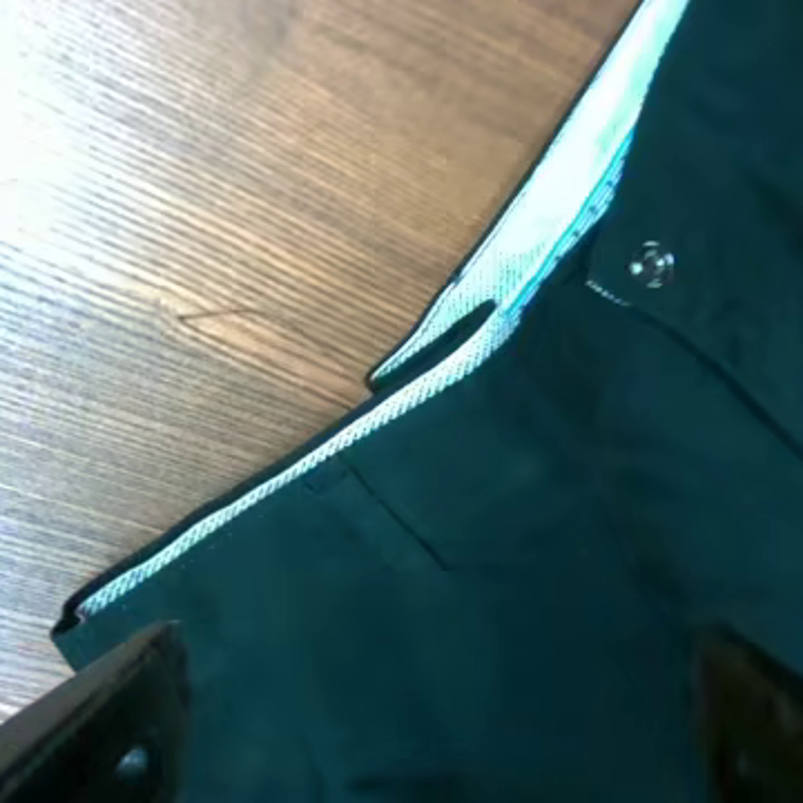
> From the jaws, how far left or right is the garment at (790, 427)? (Unit: m)
It's 0.127 metres right.
> Along the gripper's pointing direction, would the garment at (790, 427) lie beyond a 0.093 metres advance? (yes/no)
Yes.
